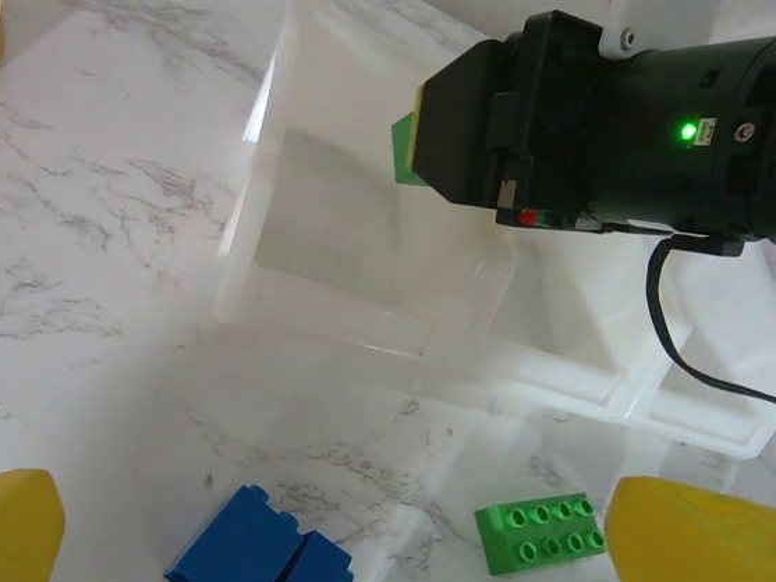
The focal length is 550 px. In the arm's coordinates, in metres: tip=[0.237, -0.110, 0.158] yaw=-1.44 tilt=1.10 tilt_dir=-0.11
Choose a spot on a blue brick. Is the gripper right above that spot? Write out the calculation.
Blue brick: at (257, 560)
Spot straight below the gripper: (188, 570)
Gap right in the image ≈ 0.025 m
Gap up in the image ≈ 0.005 m
Image right, in the arm's axes = (cos(yaw), sin(yaw)) = (cos(-1.44), sin(-1.44)) = (0.130, -0.991)
Image up, in the arm's axes = (-sin(yaw), cos(yaw)) = (0.991, 0.130)
Move = gap right × image right + gap up × image up = 0.025 × (0.130, -0.991) + 0.005 × (0.991, 0.130) = (0.008, -0.024) m
Target = tip + move = (0.237, -0.110) + (0.008, -0.024) = (0.245, -0.134) m
Distance to move = √(0.008² + (-0.024)²) = 0.025 m
Lined up (within 0.02 m)? 0.025 ≥ 0.02, so no
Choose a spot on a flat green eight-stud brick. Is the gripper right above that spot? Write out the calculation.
Flat green eight-stud brick: at (539, 532)
Spot straight below the gripper: (188, 570)
Gap right in the image ≈ 0.171 m
Gap up in the image ≈ 0.029 m
Image right, in the arm's axes = (cos(yaw), sin(yaw)) = (cos(-1.44), sin(-1.44)) = (0.130, -0.991)
Image up, in the arm's axes = (-sin(yaw), cos(yaw)) = (0.991, 0.130)
Move = gap right × image right + gap up × image up = 0.171 × (0.130, -0.991) + 0.029 × (0.991, 0.130) = (0.051, -0.166) m
Target = tip + move = (0.237, -0.110) + (0.051, -0.166) = (0.288, -0.276) m
Distance to move = √(0.051² + (-0.166)²) = 0.174 m
Lined up (within 0.02 m)? 0.174 ≥ 0.02, so no
